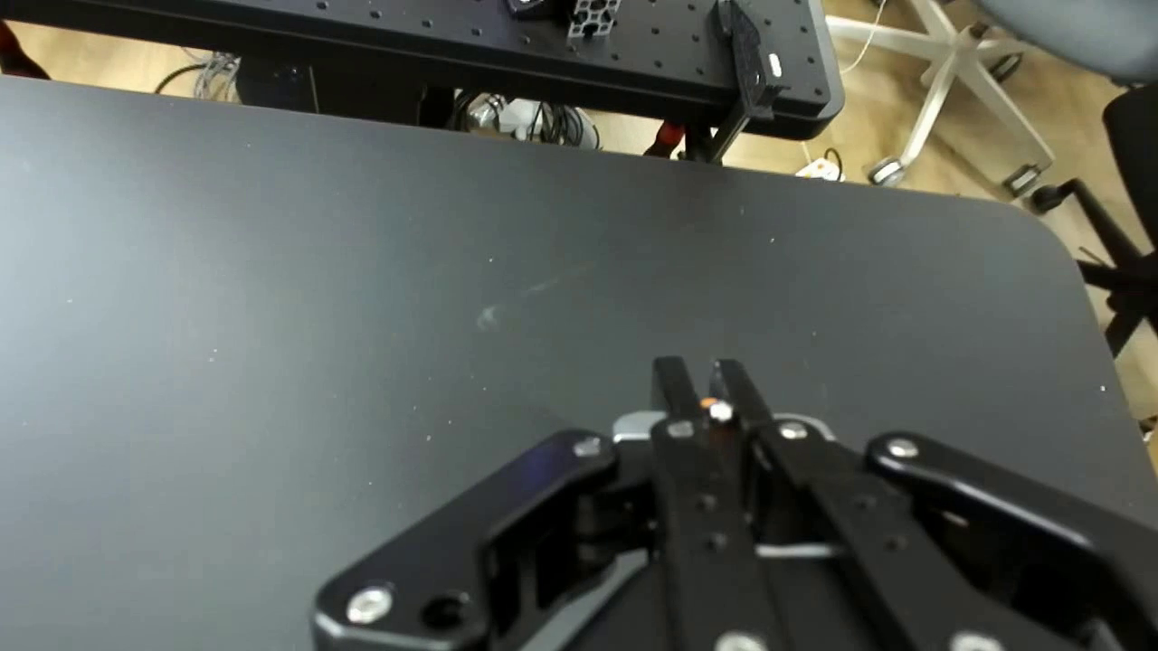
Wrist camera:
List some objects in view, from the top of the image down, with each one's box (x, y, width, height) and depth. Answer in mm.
- white swivel chair base: [827, 0, 228, 196], 1587 mm
- black perforated metal table: [0, 0, 844, 139], 448 mm

